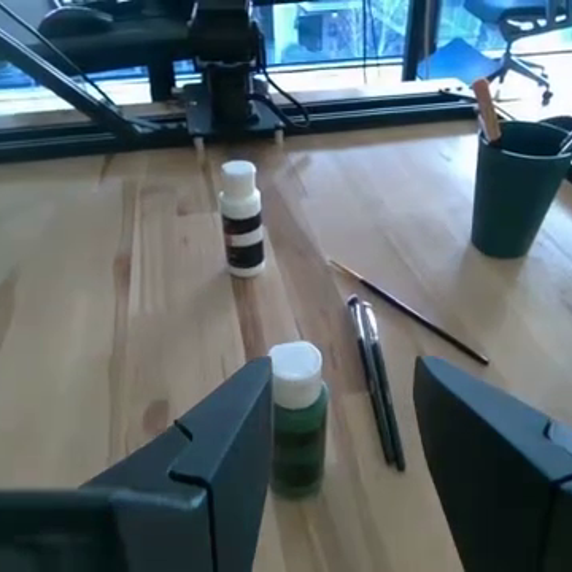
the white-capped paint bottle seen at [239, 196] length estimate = 0.103 m
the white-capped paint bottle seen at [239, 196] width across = 0.031 m
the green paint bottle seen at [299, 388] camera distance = 0.242 m
